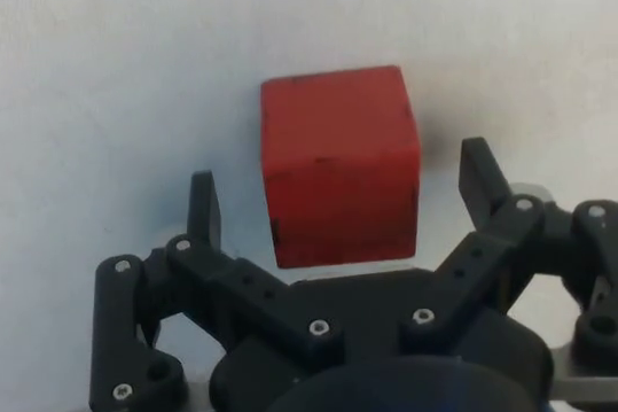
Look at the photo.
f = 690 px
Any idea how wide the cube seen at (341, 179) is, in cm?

4.6 cm.

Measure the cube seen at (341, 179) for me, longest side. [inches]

2.6 in.

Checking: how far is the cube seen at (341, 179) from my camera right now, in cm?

20.8 cm.

